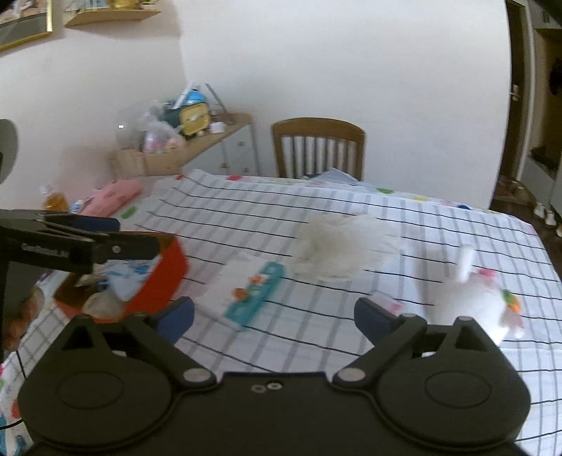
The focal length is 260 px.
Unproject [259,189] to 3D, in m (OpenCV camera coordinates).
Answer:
(-0.040, -0.118, 0.611)

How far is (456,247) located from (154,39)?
139.7cm

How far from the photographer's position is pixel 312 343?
0.29 metres

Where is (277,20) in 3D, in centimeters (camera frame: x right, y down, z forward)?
(0.6, -98.3, 86.6)

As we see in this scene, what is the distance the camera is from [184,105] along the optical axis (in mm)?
1052

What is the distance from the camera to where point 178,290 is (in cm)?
37.9

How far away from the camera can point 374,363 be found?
60 millimetres

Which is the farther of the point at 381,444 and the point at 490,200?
the point at 490,200

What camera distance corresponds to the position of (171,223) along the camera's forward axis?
0.54 metres

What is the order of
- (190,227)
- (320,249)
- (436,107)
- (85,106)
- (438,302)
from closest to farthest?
(438,302) → (320,249) → (190,227) → (85,106) → (436,107)

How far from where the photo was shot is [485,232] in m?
0.40

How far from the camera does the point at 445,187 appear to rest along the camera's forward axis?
108.7 centimetres

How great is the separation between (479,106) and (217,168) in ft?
3.96

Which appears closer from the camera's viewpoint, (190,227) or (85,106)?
(190,227)

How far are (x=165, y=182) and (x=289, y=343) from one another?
614 mm

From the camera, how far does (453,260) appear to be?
0.36 meters

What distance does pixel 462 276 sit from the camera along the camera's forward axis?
0.757ft

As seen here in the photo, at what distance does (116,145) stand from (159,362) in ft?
3.57

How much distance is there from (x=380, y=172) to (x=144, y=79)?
1202mm

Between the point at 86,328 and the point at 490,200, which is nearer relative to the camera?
the point at 86,328

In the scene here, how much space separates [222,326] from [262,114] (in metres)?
1.14

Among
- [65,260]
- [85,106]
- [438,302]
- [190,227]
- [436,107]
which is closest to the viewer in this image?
[65,260]

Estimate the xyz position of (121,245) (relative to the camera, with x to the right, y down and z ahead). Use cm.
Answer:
(-9.6, 0.4, 14.2)
